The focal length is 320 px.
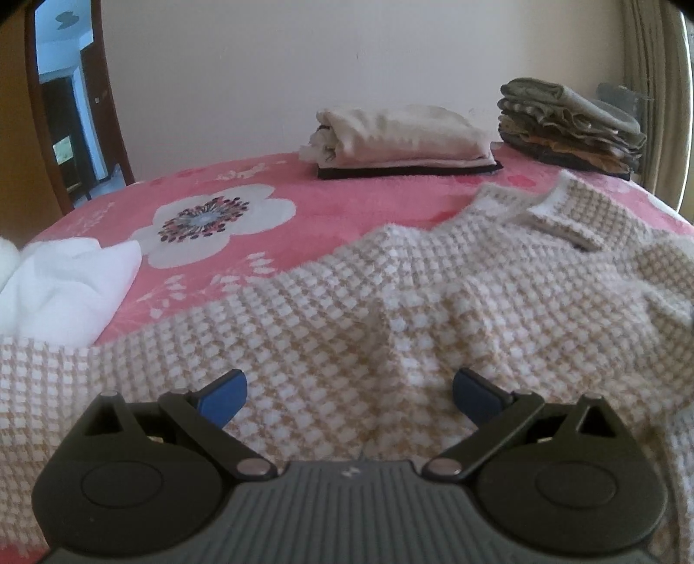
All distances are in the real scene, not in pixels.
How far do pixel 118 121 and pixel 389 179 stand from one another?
5.344 ft

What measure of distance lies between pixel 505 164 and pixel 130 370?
23.00 inches

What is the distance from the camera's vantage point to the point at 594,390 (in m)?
0.133

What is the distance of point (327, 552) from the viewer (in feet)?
0.127

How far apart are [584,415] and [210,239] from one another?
363mm

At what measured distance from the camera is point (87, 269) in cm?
21.8

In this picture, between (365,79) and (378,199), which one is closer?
(378,199)

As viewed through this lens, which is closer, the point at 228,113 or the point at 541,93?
the point at 541,93

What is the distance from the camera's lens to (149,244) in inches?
13.95

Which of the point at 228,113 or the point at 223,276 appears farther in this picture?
the point at 228,113

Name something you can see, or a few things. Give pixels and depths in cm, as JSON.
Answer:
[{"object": "checked sweater", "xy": [347, 313], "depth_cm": 19.9}]

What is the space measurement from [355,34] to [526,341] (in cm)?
136.3

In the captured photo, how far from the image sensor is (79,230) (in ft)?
1.542

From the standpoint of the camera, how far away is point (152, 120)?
3.915 feet

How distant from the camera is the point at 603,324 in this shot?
0.506 feet

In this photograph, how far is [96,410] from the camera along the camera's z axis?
0.070 meters

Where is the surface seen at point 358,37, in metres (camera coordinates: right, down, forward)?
(0.035, -1.039, 1.001)

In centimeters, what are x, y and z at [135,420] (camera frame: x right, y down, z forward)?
(-5.8, 3.4, 6.9)
